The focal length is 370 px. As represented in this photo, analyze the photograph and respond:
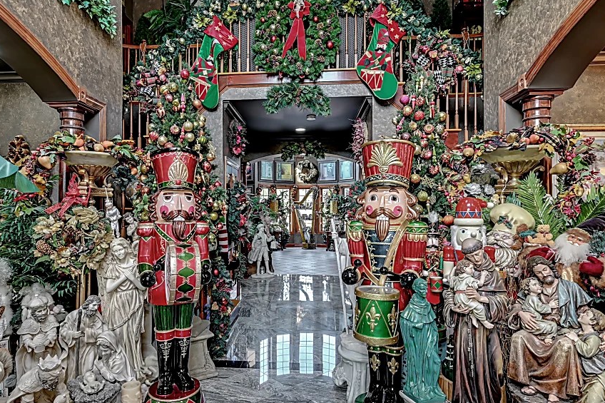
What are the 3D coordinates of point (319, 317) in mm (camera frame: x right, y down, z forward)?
(236, 1709, 5374)

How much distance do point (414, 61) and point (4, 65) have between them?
545 centimetres

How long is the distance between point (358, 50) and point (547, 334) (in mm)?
4670

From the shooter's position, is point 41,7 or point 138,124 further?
point 138,124

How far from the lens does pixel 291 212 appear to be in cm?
1419

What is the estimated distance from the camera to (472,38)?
5510 mm

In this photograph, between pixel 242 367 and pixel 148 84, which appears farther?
pixel 148 84

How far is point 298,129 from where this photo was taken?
355 inches

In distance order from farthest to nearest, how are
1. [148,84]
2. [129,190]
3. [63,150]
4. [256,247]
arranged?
1. [256,247]
2. [148,84]
3. [129,190]
4. [63,150]

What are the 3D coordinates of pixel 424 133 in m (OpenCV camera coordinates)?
(1.39, -0.77, 4.44)

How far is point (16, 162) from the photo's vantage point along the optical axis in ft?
10.0

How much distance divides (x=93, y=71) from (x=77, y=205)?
215 cm

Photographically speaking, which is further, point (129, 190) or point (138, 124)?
point (138, 124)

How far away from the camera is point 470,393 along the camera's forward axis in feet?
6.88

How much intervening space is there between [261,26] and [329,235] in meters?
9.37

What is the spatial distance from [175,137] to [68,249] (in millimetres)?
1572

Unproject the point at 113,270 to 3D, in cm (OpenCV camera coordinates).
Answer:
(-150, 55, 283)

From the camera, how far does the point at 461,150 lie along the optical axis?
3.72 metres

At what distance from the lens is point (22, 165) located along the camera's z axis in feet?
9.95

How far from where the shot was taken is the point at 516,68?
4.32m

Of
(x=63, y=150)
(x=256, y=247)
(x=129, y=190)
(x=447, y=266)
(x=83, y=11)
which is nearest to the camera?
(x=447, y=266)

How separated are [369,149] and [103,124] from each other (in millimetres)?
3351

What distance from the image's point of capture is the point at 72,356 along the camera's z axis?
107 inches
